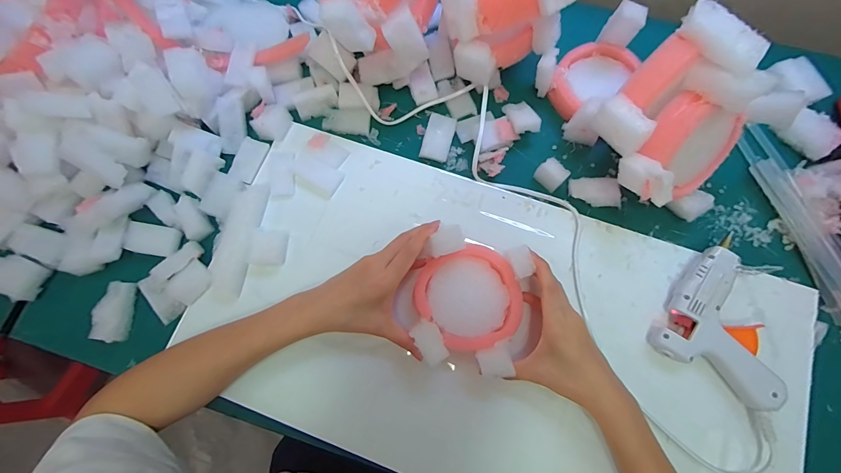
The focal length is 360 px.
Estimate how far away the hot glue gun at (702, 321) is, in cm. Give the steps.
Edge pixels: (654, 321), (784, 402)
Physical size: about 14.7 cm
Size in pixels = sqrt((784 - 654)^2 + (402 - 321)^2) = 153 px
Depth = focal length * physical size / size in pixels = 360 * 14.7 / 153 = 34.6 cm
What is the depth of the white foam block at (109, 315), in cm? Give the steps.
Edge pixels: (116, 280), (108, 343)
Physical size: about 6.5 cm
Size in pixels = sqrt((116 - 108)^2 + (343 - 280)^2) = 64 px
Depth = focal length * physical size / size in pixels = 360 * 6.5 / 64 = 36.6 cm
